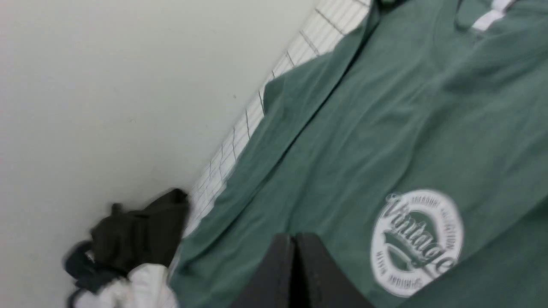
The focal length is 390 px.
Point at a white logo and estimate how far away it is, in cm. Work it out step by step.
Position in the image: (417, 240)
Edge pixels: (416, 190), (416, 290)
Apparent size = 290 - 190 = 100 px
Actual size ~ 7.6 cm
Distance = focal length * actual size / apparent size = 390 * 7.6 / 100 = 29.6 cm
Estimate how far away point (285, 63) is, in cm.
71.9
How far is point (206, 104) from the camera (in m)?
0.783
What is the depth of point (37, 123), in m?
0.755
